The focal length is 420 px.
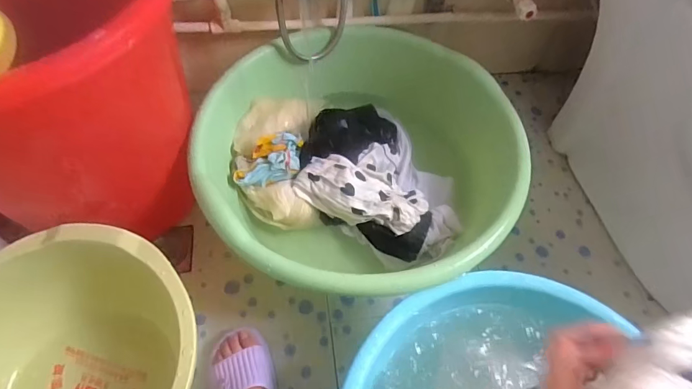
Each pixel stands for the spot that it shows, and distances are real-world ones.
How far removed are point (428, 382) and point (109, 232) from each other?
0.513m

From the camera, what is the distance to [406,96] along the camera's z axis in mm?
888

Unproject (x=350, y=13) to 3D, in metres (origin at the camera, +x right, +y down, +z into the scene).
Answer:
(0.010, -0.382, 0.900)

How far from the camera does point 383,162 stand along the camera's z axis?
0.848 meters

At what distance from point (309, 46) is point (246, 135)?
233mm

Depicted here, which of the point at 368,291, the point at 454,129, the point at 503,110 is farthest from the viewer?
the point at 454,129

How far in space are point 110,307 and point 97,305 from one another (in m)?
0.021

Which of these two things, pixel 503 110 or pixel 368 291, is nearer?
pixel 368 291

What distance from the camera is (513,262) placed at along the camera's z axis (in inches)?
33.16

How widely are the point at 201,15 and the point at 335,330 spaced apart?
65.3cm

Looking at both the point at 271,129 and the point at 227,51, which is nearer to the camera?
the point at 271,129

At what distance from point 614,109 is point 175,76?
0.813m

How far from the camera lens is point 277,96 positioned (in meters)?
0.894

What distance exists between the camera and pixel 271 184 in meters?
0.806

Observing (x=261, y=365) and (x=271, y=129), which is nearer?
(x=261, y=365)

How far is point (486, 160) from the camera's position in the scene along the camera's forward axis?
793mm

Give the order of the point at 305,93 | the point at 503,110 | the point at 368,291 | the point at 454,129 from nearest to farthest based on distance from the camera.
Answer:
the point at 368,291 < the point at 503,110 < the point at 454,129 < the point at 305,93

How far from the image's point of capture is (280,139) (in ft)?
2.635

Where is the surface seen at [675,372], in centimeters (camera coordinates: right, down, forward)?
(17.4, 9.4, 22.4)

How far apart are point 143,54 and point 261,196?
0.343 meters

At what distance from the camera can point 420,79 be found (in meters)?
0.859

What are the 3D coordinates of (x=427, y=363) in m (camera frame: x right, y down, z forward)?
(0.117, 0.241, 0.608)

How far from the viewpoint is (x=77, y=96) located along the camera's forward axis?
0.488 meters
